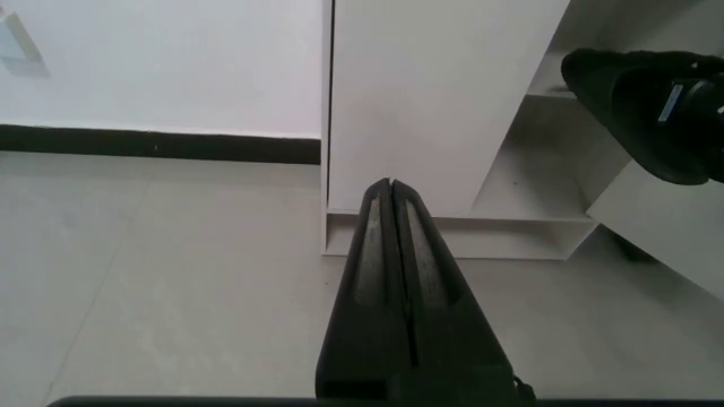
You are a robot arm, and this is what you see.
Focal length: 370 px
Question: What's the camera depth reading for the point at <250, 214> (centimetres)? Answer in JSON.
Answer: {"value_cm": 76.8}

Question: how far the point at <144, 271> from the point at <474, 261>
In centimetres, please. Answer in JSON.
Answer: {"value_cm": 63.8}

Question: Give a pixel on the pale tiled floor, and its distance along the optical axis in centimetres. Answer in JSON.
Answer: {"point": [170, 283], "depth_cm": 66.2}

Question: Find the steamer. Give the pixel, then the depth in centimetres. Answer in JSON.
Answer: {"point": null, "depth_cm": null}

